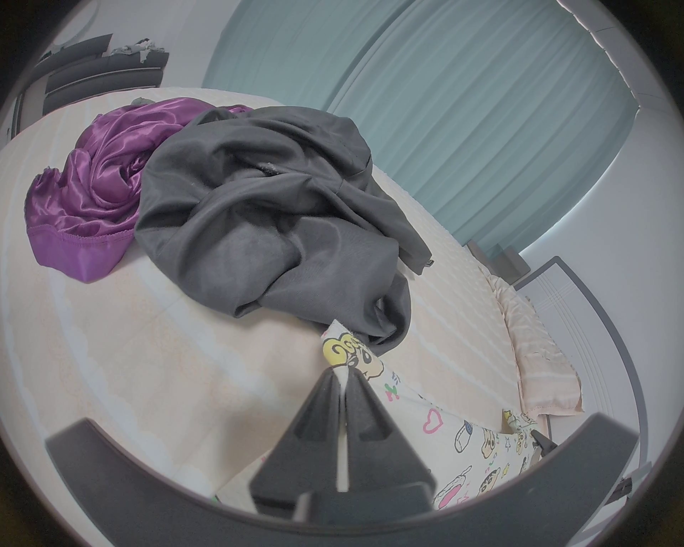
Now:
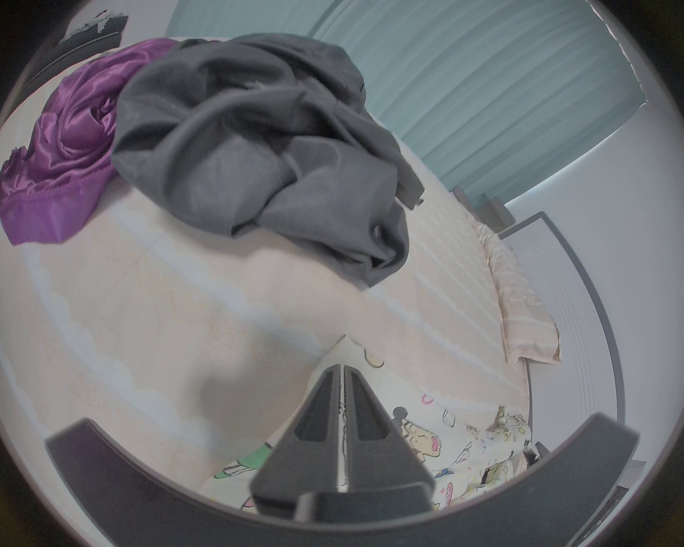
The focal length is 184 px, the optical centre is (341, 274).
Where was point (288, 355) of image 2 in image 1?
[280, 425]
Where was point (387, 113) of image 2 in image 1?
[402, 170]
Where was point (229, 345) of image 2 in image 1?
[225, 408]
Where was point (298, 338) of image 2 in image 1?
[291, 409]
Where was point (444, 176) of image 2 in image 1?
[457, 231]
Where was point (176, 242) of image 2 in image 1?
[188, 306]
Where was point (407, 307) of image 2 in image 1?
[409, 379]
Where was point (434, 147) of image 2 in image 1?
[445, 203]
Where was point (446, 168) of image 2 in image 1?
[459, 222]
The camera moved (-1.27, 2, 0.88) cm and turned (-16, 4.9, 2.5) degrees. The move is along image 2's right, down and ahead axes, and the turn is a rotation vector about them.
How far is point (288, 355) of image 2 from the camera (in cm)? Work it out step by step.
In image 1: (280, 425)
Lens distortion: too large to triangulate
Estimated depth ≈ 11.0 cm
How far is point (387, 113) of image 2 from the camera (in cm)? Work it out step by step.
In image 1: (402, 170)
Lens distortion: too large to triangulate
Estimated depth ≈ 90.6 cm
